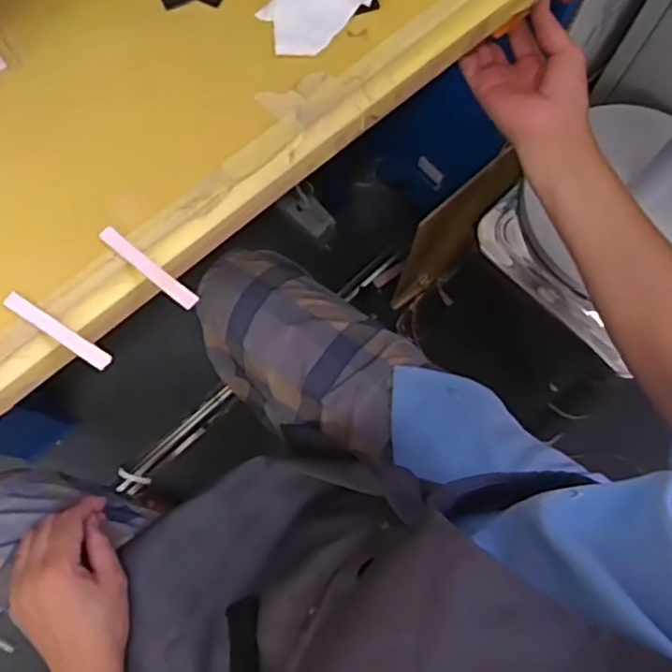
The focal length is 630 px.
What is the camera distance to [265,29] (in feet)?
1.499

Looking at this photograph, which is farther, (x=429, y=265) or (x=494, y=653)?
(x=429, y=265)

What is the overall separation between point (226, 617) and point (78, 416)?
0.718 m

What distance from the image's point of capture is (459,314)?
1102 mm

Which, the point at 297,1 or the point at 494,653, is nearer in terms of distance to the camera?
the point at 494,653

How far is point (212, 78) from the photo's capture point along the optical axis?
0.459 m

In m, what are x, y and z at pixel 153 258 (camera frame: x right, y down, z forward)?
(-0.121, -0.051, 0.419)

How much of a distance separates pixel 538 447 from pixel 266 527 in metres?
0.274

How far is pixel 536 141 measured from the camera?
1.784ft

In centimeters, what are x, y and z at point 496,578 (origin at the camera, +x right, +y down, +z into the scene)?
(7.0, 10.6, 27.7)

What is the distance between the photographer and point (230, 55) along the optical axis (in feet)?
1.505

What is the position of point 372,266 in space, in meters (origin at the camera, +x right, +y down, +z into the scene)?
(0.074, -0.140, 1.274)

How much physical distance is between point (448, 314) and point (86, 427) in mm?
692

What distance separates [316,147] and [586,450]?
1055 mm

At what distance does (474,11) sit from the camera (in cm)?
47.2

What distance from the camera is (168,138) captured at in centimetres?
46.4

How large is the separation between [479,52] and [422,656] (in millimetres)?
523

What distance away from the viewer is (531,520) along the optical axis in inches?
12.83

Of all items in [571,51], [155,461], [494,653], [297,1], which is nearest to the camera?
[494,653]

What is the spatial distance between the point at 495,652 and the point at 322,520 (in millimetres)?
342

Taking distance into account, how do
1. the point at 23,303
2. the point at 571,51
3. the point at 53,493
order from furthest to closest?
the point at 53,493 → the point at 571,51 → the point at 23,303

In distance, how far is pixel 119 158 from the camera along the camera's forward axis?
0.464 m
